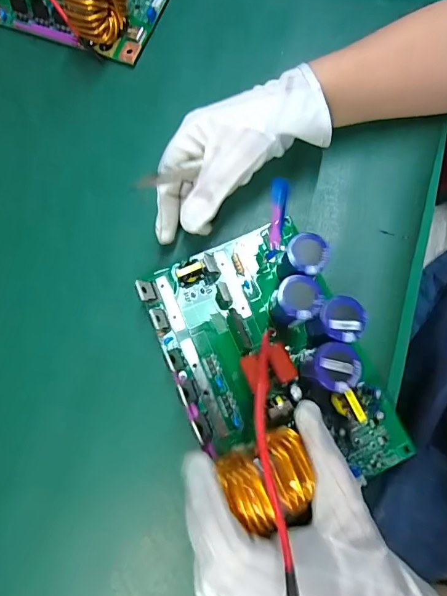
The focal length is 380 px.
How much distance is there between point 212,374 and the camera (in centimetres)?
29.4

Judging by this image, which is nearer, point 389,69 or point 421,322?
point 389,69

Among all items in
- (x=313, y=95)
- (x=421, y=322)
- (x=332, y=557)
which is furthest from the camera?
(x=421, y=322)

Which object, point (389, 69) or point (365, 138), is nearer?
point (389, 69)

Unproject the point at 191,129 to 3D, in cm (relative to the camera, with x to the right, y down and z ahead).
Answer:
(-2.3, -12.4, 26.2)

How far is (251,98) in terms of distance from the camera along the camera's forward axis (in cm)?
26.0

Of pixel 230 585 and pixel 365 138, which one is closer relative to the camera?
pixel 230 585

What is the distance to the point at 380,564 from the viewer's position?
0.235 m

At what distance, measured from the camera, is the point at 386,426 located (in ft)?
0.955

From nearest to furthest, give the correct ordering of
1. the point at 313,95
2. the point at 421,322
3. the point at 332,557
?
the point at 332,557, the point at 313,95, the point at 421,322

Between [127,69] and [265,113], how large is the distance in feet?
0.566

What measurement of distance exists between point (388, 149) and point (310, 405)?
9.03 inches

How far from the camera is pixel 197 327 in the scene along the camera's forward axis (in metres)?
0.301

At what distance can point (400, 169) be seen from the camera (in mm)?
322

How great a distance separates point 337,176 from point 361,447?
0.701ft

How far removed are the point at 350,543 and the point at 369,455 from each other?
0.225 ft

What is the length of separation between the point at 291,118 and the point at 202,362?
0.620ft

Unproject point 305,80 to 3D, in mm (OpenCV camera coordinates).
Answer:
(59, -159, 255)

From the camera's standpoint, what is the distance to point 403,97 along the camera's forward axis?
0.938ft

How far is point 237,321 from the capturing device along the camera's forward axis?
30.3 centimetres

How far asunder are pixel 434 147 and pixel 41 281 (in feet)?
1.739

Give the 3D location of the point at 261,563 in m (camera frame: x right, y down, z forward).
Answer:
(0.019, 0.129, 0.212)

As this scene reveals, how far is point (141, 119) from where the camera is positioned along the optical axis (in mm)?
336
